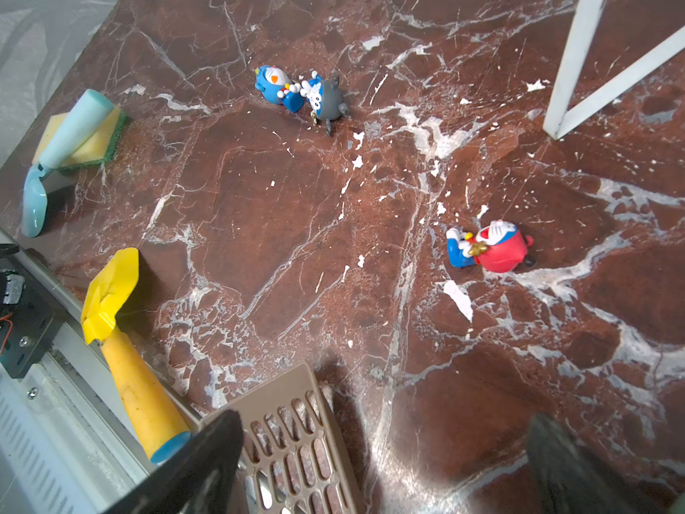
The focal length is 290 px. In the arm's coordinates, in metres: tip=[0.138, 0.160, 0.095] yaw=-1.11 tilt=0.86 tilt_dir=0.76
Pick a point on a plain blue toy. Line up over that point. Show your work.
Plain blue toy: pixel (275, 86)
Spot straight below the gripper: (425, 397)
Error right in the picture ≈ -0.120 m
Error up in the picture ≈ 0.247 m
Picture right, in the arm's axes = (cos(yaw), sin(yaw)) = (cos(-1.11), sin(-1.11)) = (0.445, -0.896)
Picture up, in the arm's axes = (-sin(yaw), cos(yaw)) = (0.896, 0.445)
Move = error right × picture right + error up × picture up = -0.120 × (0.445, -0.896) + 0.247 × (0.896, 0.445) = (0.168, 0.217) m
New position = tip + move = (0.138, 0.160) + (0.168, 0.217) = (0.306, 0.377) m
Length of the move = √(0.168² + 0.217²) = 0.274 m
Lined up already (within 0.02 m)? 0.274 ≥ 0.02, so no
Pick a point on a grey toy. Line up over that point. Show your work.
Grey toy: pixel (320, 91)
Spot straight below the gripper: (425, 397)
Error right in the picture ≈ -0.067 m
Error up in the picture ≈ 0.218 m
Picture right, in the arm's axes = (cos(yaw), sin(yaw)) = (cos(-1.11), sin(-1.11)) = (0.445, -0.896)
Picture up, in the arm's axes = (-sin(yaw), cos(yaw)) = (0.896, 0.445)
Move = error right × picture right + error up × picture up = -0.067 × (0.445, -0.896) + 0.218 × (0.896, 0.445) = (0.166, 0.157) m
New position = tip + move = (0.138, 0.160) + (0.166, 0.157) = (0.304, 0.317) m
Length of the move = √(0.166² + 0.157²) = 0.228 m
Lined up already (within 0.02 m)? 0.228 ≥ 0.02, so no
